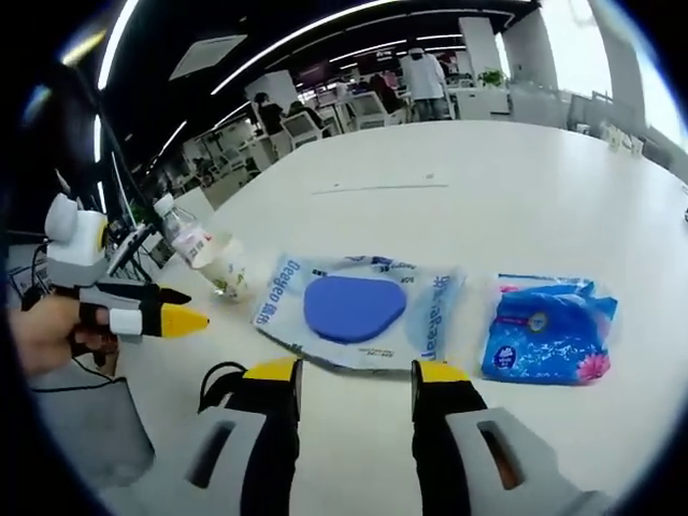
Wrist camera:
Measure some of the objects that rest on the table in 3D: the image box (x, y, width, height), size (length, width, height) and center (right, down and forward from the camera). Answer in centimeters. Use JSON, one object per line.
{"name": "wet wipes package", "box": [253, 255, 212, 116], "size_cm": [20.4, 12.8, 2.5], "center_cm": [0.3, 4.3, 22.0]}

